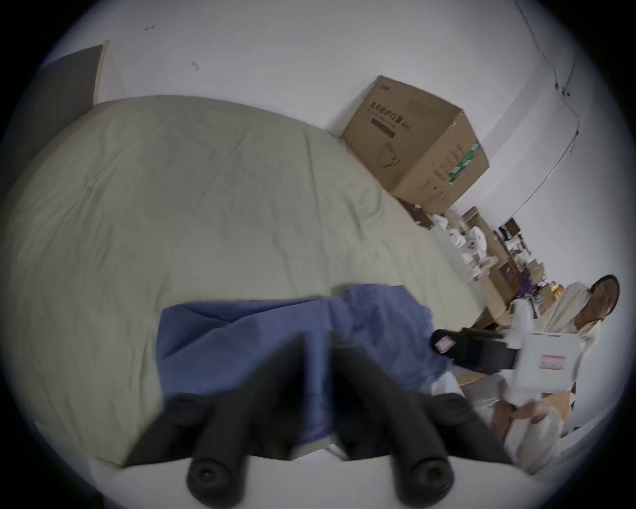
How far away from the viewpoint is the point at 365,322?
24.3 cm

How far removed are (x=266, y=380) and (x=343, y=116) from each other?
124.9cm

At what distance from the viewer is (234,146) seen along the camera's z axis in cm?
39.8

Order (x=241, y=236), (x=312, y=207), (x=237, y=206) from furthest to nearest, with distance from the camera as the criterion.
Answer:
1. (x=312, y=207)
2. (x=237, y=206)
3. (x=241, y=236)

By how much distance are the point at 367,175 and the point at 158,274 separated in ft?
2.569

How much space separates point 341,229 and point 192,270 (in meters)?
0.287

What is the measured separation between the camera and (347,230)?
0.397 meters

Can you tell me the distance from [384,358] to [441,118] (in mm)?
828

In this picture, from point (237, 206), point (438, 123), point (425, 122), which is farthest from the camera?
point (425, 122)

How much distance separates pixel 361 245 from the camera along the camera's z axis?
15.25 inches

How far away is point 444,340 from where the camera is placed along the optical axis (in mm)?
197

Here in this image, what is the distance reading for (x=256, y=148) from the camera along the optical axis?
1.440ft

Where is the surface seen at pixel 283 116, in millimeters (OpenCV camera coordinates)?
(-177, -711, 786)

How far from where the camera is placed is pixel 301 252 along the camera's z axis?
0.296 m

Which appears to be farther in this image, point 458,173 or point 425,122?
point 458,173

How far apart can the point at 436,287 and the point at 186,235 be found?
1.902 ft

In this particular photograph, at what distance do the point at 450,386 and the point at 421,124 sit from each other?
88.0 cm

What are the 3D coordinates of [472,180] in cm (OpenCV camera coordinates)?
(86.9, -42.1, 77.1)

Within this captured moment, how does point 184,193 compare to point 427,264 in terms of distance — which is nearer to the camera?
point 184,193

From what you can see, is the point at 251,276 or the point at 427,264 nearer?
the point at 251,276

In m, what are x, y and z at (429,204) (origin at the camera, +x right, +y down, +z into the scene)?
(0.595, -0.272, 0.869)

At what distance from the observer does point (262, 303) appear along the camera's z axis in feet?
0.694

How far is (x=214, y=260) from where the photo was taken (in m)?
0.216
